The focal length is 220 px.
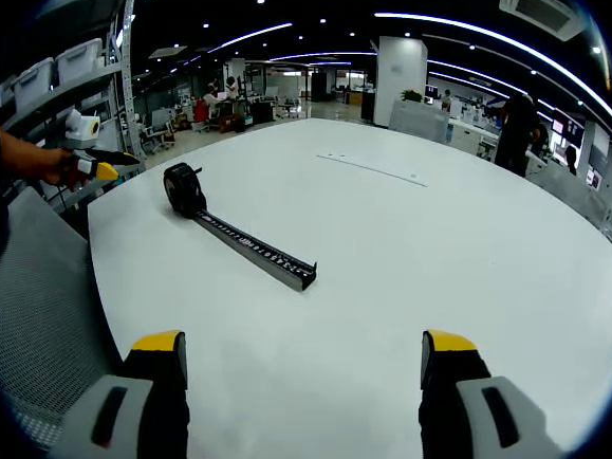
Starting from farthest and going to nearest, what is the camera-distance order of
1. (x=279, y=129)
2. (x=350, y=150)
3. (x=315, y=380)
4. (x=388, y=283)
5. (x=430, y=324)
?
(x=279, y=129) → (x=350, y=150) → (x=388, y=283) → (x=430, y=324) → (x=315, y=380)

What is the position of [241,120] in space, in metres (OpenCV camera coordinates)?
(-1.290, -2.193, 3.962)

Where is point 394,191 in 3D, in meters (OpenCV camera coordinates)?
(0.178, -0.075, 0.420)

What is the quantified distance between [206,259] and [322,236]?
160mm

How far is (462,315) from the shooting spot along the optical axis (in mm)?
190

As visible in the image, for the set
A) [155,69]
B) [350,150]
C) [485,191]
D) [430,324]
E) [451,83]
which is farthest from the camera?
[451,83]

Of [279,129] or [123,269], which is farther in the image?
[279,129]

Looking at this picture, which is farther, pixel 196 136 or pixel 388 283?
pixel 196 136

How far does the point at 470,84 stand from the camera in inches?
156.77

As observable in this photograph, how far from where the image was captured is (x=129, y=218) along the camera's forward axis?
353 millimetres

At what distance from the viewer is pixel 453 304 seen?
20.5 cm

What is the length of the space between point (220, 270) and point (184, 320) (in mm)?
79

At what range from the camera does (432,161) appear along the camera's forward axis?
2.004ft

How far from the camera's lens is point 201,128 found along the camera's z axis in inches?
162.77

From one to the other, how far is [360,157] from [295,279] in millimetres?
471

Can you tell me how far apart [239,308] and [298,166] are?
1.284 feet

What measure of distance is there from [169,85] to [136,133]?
587.6 cm

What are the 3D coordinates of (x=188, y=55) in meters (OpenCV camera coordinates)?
(-3.324, -4.939, 4.217)

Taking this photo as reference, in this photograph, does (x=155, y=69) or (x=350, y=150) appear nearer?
(x=350, y=150)

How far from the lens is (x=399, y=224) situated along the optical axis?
0.328 meters

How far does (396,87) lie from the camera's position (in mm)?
4338

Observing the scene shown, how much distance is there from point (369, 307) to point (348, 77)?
656.2 cm

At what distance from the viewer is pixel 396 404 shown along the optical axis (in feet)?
0.422
